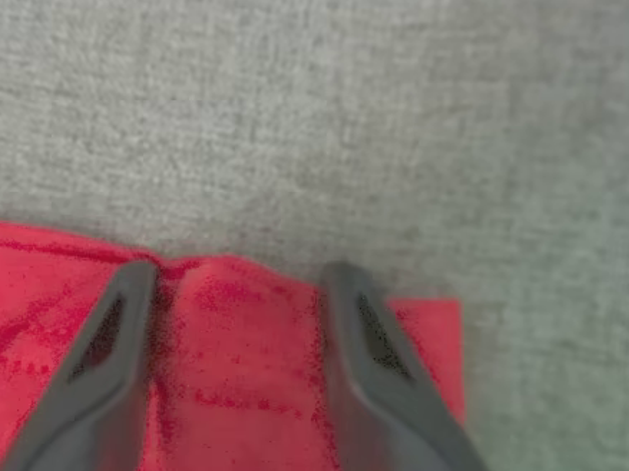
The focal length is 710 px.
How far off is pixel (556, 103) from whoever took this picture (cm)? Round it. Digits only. 10
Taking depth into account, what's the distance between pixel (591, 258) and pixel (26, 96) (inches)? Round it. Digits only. 3
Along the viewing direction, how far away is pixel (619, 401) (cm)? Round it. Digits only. 10
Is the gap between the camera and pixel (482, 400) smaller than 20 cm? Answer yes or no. yes
